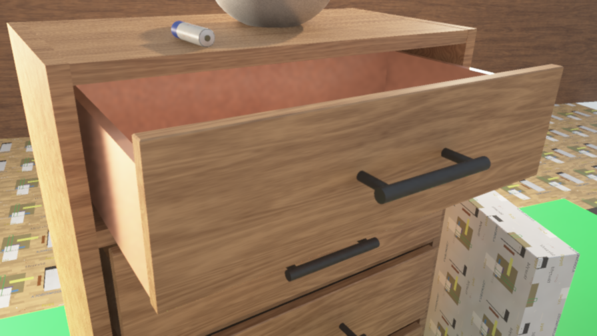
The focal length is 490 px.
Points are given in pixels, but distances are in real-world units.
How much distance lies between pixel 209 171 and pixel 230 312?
0.231 m

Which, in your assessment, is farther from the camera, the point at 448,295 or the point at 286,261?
the point at 448,295

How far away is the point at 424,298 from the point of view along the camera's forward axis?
0.648 meters

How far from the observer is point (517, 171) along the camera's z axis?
1.516 ft

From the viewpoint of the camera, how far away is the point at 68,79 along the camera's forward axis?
318 mm

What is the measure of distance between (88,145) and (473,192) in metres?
0.321

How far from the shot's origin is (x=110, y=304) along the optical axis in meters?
0.439

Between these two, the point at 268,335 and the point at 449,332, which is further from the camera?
the point at 449,332

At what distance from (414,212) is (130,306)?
0.241m

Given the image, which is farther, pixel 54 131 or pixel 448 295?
pixel 448 295

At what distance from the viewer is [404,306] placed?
627 mm

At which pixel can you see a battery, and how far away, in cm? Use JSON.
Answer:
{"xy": [193, 33], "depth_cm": 38.3}

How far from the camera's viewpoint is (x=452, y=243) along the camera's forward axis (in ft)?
2.289

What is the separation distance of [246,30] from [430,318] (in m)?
0.547

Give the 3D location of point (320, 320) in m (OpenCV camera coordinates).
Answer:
(0.025, 0.168, 0.539)

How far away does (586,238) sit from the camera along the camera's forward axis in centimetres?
113.9

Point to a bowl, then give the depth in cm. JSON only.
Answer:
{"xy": [272, 11], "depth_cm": 46.1}

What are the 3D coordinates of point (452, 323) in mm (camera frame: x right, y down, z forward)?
(225, 226, 711)

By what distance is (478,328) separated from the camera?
0.647 meters
